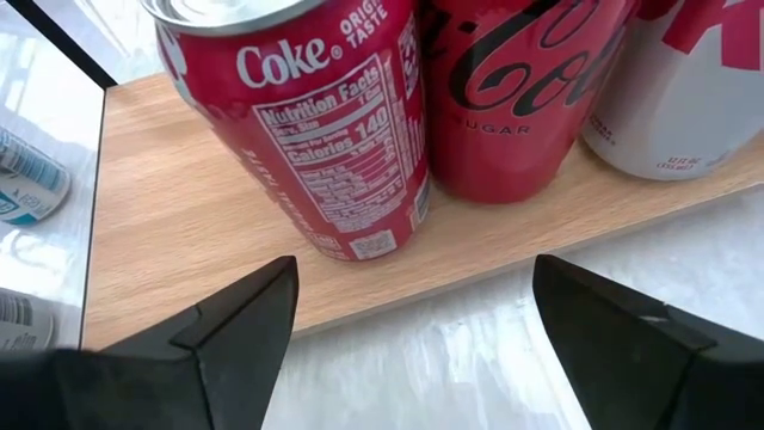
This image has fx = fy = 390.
Reading across the image the way English is read, which one comes earlier, the blue-tabbed can at (36, 179) or the red Coca-Cola can at (293, 69)?
the blue-tabbed can
Flicking between left and right images of a stereo camera here, which would appear to jump less: the Diet Coke can at (677, 117) or the red Coca-Cola can at (293, 69)?
the Diet Coke can
Mirror this picture across its horizontal midline: is the blue-tabbed can at (36, 179) now right or left of centre?
left
A sideways reach starts at the red Coca-Cola can at (293, 69) and ends at the Diet Coke can at (677, 117). Which image direction is that, left or right?
right
Would `dist(the Diet Coke can at (677, 117)) > dist(the blue-tabbed can at (36, 179))` evaluate to true, with dist measured from the camera?
no
